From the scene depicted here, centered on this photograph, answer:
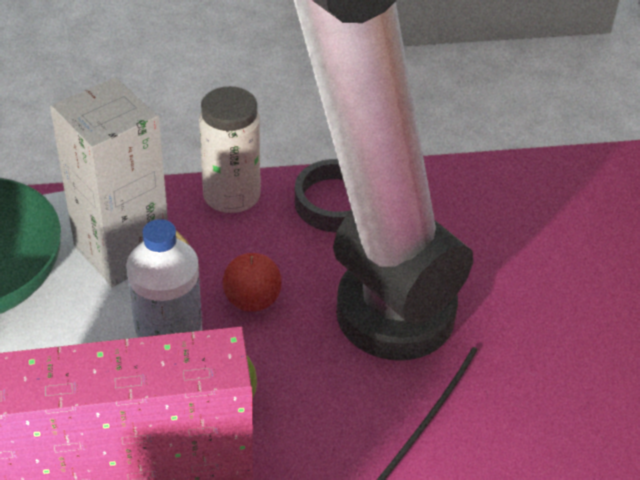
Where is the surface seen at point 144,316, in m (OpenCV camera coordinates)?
(-0.166, 0.073, 1.123)

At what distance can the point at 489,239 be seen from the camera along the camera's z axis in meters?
1.289

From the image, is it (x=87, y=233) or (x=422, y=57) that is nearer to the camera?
(x=87, y=233)

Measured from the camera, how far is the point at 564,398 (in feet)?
3.757

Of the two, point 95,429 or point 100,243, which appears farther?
point 100,243

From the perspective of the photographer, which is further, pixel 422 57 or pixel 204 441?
pixel 422 57

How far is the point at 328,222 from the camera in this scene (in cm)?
127.8

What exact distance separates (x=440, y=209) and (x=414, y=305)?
0.235 m

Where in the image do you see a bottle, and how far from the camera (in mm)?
(164, 283), 1088 mm

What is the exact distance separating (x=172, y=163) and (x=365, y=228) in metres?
1.479

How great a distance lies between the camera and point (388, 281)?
3.610 feet

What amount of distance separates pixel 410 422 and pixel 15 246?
458 millimetres

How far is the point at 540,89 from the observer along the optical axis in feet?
8.851

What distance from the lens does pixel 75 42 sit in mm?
2761

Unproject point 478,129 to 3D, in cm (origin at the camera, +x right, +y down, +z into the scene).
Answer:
(34.7, -24.2, 259.5)

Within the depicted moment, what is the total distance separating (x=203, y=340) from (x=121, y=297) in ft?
0.912

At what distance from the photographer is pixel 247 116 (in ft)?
3.975

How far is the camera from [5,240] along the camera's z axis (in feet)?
4.112

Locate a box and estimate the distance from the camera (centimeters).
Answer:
(109, 173), 111.6 centimeters
